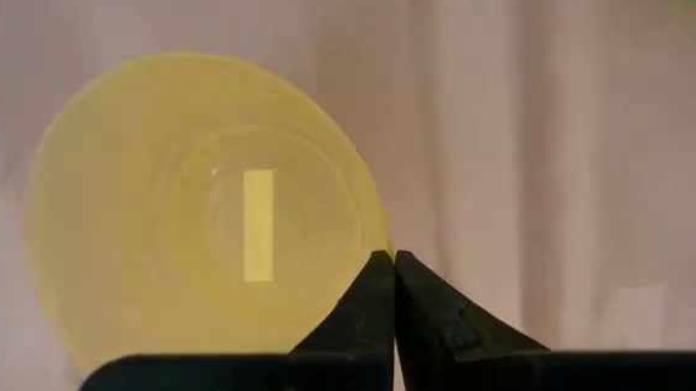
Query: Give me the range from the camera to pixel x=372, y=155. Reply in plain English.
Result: Pixel x=372, y=155 sits 7.6in from the camera.
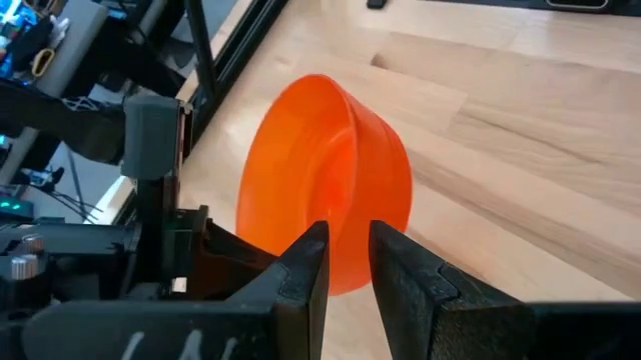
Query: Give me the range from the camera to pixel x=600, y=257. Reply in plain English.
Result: Pixel x=600, y=257 sits 7.9in from the camera.
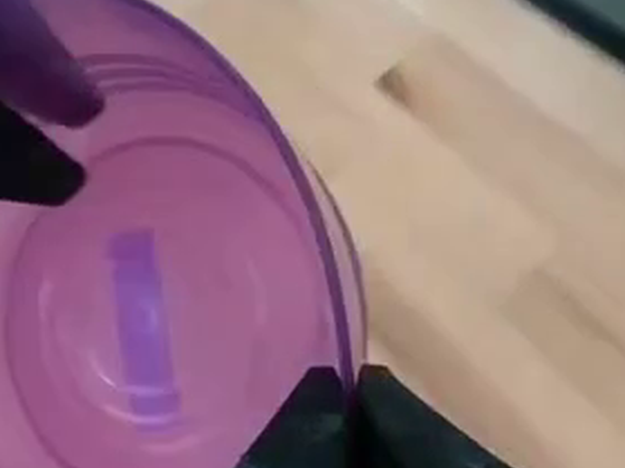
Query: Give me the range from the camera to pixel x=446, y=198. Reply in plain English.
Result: Pixel x=446, y=198 sits 13.7in from the camera.
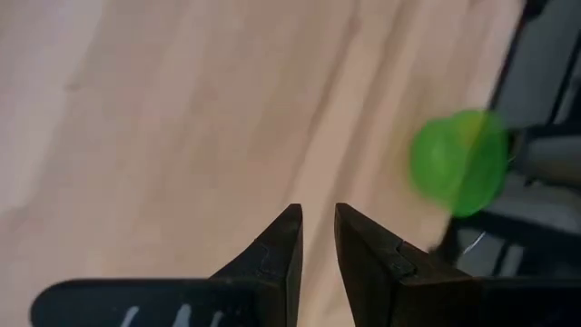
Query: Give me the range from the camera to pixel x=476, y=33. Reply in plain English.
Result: Pixel x=476, y=33 sits 14.4in from the camera.
